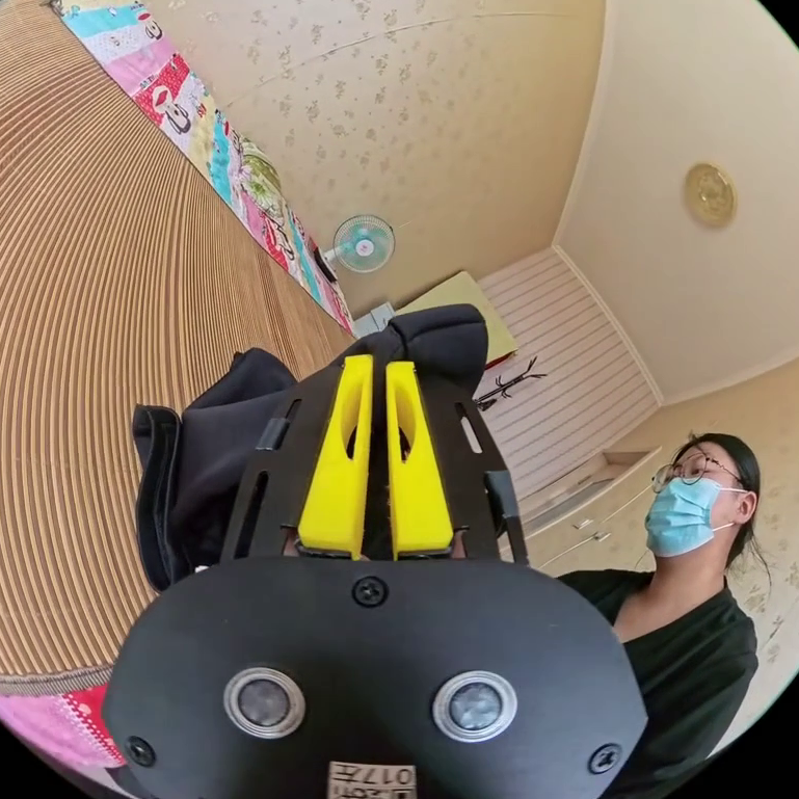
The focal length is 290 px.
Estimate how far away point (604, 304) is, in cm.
312.2
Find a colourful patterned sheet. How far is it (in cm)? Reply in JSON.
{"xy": [260, 198], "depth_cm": 111.5}
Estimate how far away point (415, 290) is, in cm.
314.6
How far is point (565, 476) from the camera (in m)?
2.782
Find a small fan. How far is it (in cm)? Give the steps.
Pixel: (364, 244)
Edge pixels: (336, 231), (388, 259)
Size in the image = sqrt((388 - 336)^2 + (259 - 231)^2) = 59 px
Physical size: about 39.3 cm
Depth = focal length * physical size / size in the image = 290 * 39.3 / 59 = 193.2 cm
